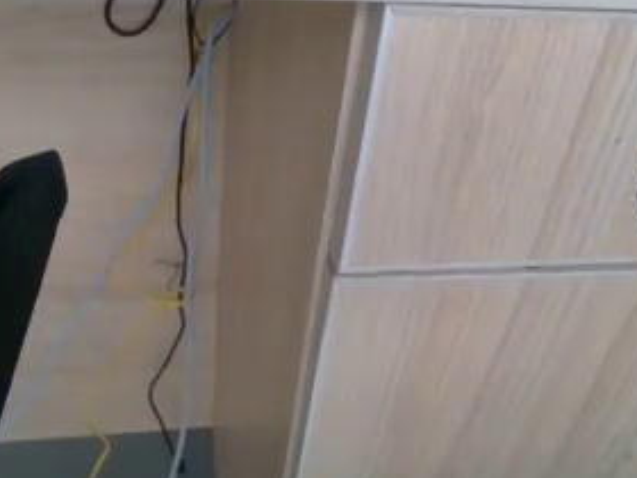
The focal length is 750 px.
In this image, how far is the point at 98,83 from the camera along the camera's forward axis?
75.7 centimetres

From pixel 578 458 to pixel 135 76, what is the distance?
1.783ft

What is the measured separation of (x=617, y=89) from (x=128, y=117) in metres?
0.586

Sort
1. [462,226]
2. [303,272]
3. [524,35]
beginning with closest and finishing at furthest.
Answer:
1. [524,35]
2. [462,226]
3. [303,272]

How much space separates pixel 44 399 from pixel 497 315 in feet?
2.709

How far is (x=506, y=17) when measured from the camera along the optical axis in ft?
0.903

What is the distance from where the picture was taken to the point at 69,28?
2.350 feet

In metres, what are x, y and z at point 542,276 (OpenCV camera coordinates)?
(0.112, 0.019, 0.382)

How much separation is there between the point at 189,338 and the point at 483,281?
66.8cm

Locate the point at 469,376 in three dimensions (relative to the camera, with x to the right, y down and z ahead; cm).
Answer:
(8.3, 7.8, 42.5)

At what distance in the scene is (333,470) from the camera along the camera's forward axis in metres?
0.454

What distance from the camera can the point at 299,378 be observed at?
0.410 meters

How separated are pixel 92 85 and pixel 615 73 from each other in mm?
587

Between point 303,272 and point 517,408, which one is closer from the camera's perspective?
point 303,272

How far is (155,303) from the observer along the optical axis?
0.947m

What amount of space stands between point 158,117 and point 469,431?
493 millimetres

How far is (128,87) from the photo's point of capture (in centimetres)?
76.5

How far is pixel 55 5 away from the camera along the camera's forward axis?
702 mm

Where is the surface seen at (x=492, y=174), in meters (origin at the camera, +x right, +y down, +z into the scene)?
(0.075, -0.028, 0.329)

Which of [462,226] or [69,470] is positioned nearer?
[462,226]

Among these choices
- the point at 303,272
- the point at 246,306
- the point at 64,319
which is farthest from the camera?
the point at 64,319

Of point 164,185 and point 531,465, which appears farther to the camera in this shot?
point 164,185

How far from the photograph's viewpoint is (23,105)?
2.492ft
